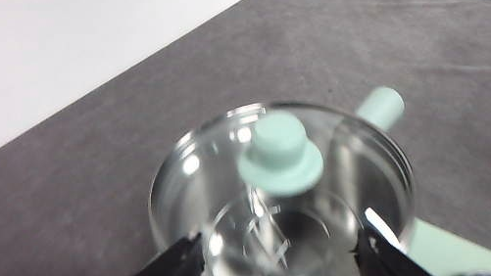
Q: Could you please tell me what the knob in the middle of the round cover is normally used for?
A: It is normally used for gripping and lifting the cover.
Q: aligned with the lid at (279, 158) within 1.1 centimetres?
A: no
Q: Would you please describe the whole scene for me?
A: A shiny, round piece of cookware with a see-through lid and pale green fittings sits on a dark grey surface. A plain white area fills the upper left corner. The dark tips of what appears to be a gripper reach in from the bottom edge.
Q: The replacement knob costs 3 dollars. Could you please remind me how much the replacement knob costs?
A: 3 dollars
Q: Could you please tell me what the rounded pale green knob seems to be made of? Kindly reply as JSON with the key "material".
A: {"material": "plastic"}
Q: The lid at (279, 158): still ahead of the fingertips after they advance 9 centimetres in the direction they face?
A: yes
